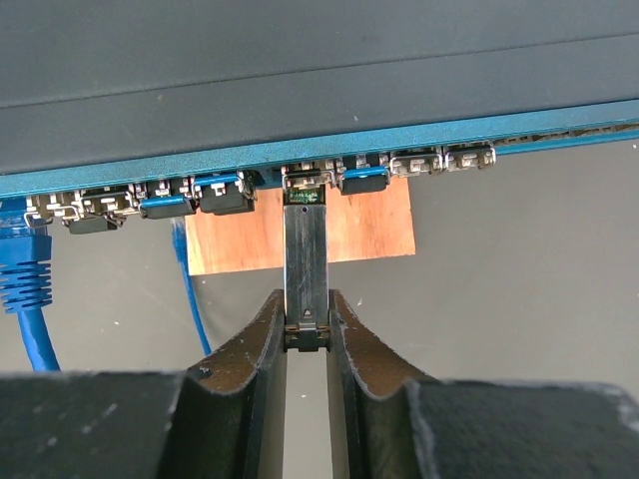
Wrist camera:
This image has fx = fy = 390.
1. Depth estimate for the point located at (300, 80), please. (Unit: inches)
The depth is 3.7 in.
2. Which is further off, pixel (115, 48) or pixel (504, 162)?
It's pixel (504, 162).
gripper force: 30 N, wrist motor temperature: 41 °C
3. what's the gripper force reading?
30 N
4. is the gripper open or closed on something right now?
closed on something
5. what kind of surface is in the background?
a plain grey surface
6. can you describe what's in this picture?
a gripper is holding a slim metal module at a port on a dark device with a blue edge, with blue cables and a flat orange-brown piece below it.
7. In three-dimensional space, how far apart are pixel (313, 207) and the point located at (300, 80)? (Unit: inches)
Just about 1.5 in.
